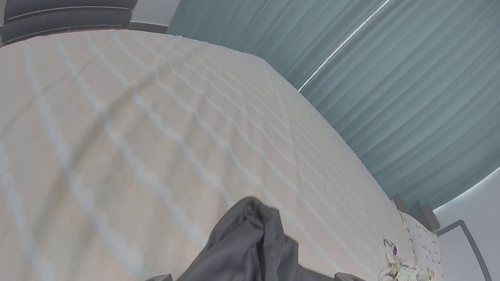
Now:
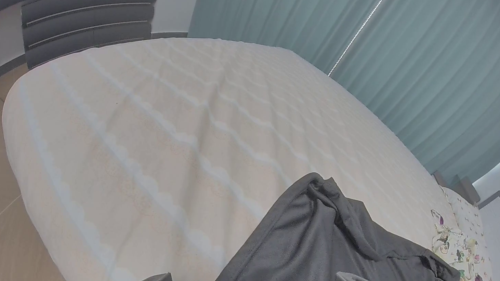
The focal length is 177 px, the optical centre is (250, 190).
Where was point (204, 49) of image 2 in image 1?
[152, 44]
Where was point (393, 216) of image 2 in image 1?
[330, 253]
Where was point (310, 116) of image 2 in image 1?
[248, 129]
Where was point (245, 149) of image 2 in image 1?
[131, 167]
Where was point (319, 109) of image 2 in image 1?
[265, 122]
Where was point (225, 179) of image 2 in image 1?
[88, 205]
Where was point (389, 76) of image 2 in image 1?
[360, 97]
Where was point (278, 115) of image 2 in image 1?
[201, 125]
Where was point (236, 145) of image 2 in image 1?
[121, 161]
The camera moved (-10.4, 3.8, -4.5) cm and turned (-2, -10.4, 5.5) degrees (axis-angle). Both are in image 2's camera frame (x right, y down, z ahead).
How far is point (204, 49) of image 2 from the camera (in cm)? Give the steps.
Same point in image 1: (152, 44)
Lens distortion: too large to triangulate
Depth by eye ≈ 44.8 cm
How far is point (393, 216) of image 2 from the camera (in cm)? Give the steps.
Same point in image 1: (330, 253)
Lens distortion: too large to triangulate
Depth by eye ≈ 34.5 cm
